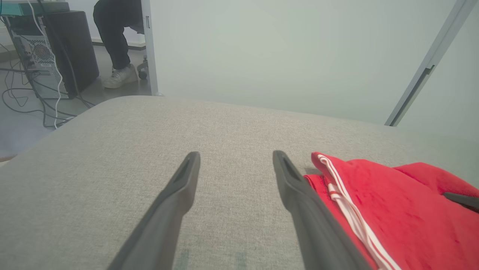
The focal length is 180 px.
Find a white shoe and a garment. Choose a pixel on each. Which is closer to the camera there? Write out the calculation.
White shoe: pixel (124, 76), depth ≈ 143.0 cm
Garment: pixel (411, 230), depth ≈ 19.0 cm
Depths: 19.0 < 143.0
Closer: garment
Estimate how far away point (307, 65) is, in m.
0.635
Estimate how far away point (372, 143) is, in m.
0.334
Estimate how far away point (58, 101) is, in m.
0.930
